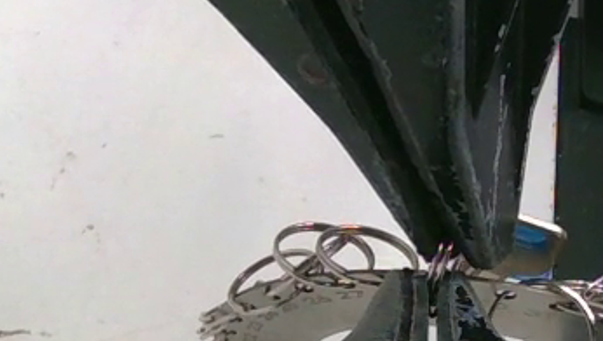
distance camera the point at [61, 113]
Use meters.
0.403
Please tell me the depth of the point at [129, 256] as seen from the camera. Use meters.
0.361
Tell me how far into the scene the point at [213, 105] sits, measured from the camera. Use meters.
0.397
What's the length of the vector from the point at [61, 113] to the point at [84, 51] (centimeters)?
3.9
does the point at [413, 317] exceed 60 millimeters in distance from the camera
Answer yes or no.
Yes.
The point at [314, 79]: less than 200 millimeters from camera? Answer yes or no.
Yes.
